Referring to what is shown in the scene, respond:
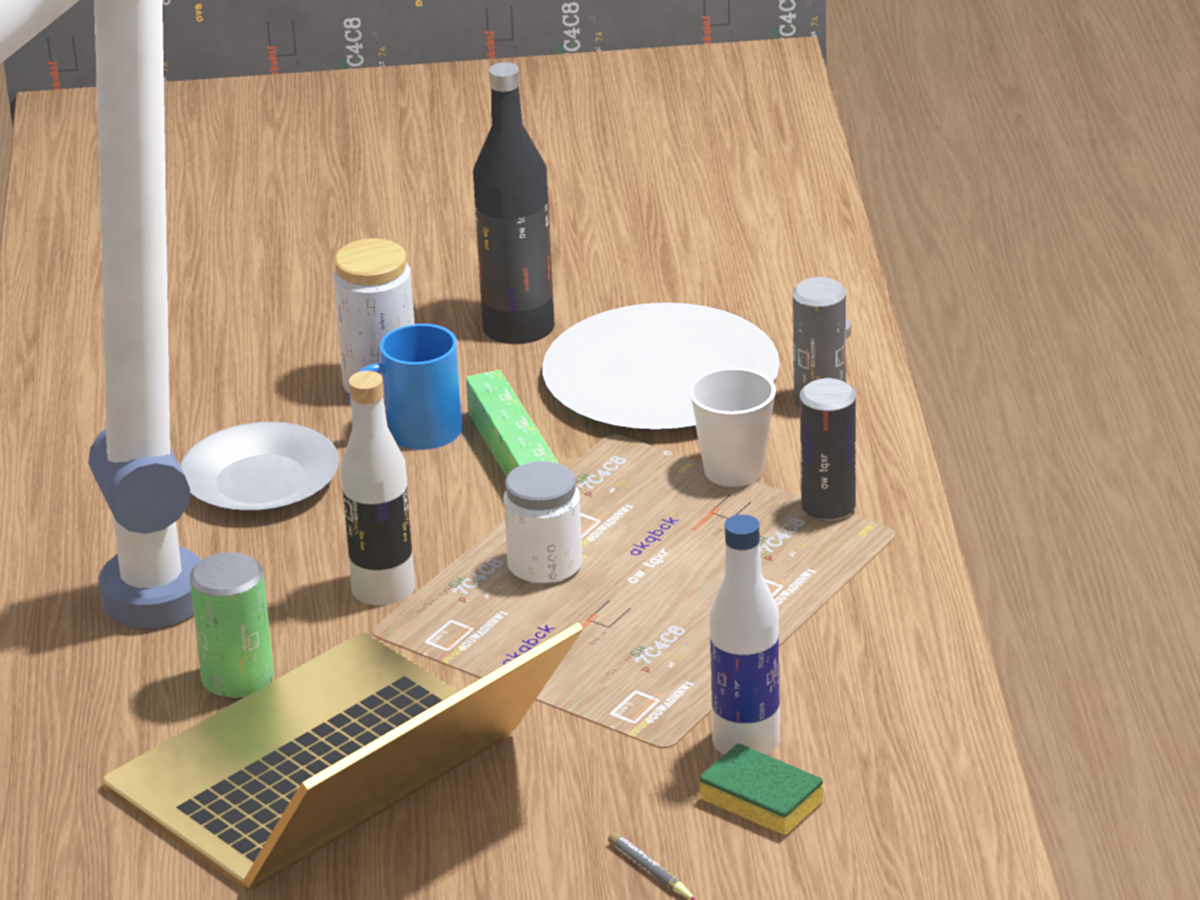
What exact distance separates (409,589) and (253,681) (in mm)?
204

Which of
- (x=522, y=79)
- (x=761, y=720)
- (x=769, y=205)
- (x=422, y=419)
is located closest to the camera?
(x=761, y=720)

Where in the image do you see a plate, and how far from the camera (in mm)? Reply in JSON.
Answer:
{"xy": [650, 361], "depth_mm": 3877}

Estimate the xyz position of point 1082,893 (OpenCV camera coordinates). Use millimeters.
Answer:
(533, 490, 4173)

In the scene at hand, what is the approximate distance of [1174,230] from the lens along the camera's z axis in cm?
537.7

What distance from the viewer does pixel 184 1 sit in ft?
14.41

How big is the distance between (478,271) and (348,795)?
102.2cm

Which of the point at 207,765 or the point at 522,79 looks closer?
the point at 207,765

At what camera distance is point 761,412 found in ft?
11.93

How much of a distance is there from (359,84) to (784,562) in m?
1.10

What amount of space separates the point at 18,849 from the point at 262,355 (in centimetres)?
81.4

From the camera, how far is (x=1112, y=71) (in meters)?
5.79

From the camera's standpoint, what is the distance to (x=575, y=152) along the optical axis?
13.998ft

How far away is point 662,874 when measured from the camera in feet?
10.45

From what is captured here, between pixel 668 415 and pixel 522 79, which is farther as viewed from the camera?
pixel 522 79

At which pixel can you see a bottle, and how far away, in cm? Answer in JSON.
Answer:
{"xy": [744, 647], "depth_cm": 326.0}

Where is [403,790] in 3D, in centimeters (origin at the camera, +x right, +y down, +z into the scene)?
(-17.0, 29.5, 327.4)

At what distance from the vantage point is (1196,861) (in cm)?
421.1

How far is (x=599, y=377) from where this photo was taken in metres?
3.85
